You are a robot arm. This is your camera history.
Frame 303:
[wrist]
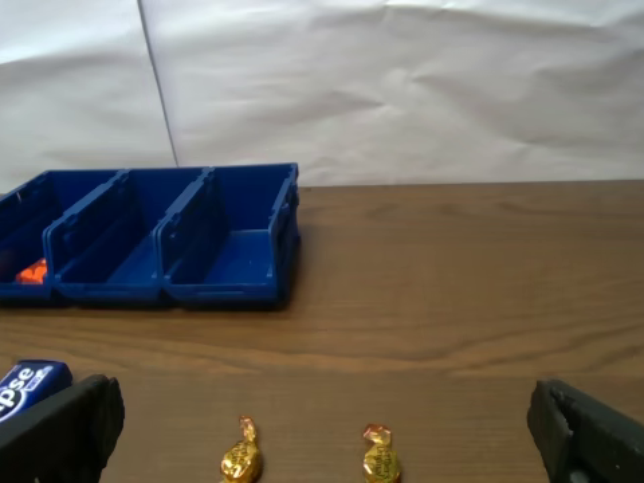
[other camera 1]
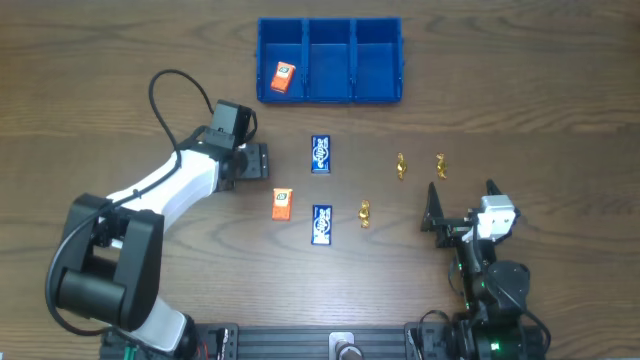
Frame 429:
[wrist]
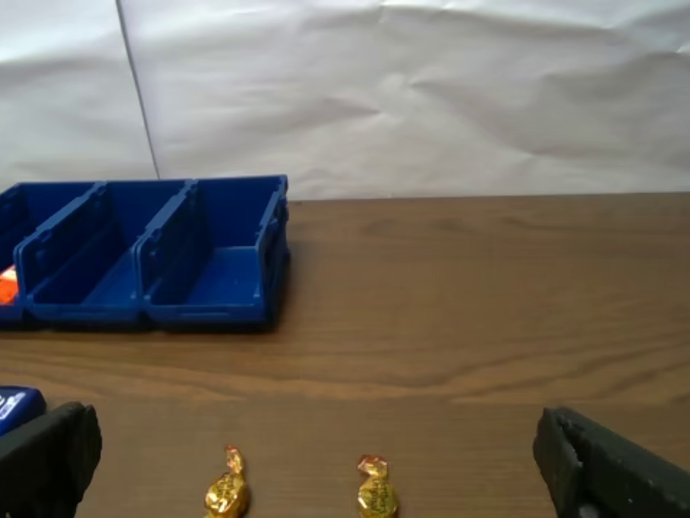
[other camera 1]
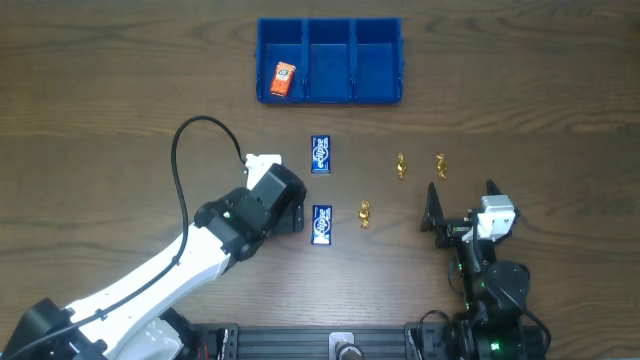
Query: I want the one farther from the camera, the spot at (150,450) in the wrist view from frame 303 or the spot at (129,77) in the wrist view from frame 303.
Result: The spot at (129,77) in the wrist view from frame 303.
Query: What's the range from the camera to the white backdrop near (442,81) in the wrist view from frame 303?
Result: 21 inches.
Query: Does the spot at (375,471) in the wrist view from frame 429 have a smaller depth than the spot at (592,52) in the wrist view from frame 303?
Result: Yes.
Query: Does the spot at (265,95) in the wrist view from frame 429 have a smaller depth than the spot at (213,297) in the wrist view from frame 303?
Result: No.
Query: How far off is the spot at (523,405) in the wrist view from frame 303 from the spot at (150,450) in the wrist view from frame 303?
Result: 10 inches.
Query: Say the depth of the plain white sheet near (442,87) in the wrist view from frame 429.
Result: 21 inches.
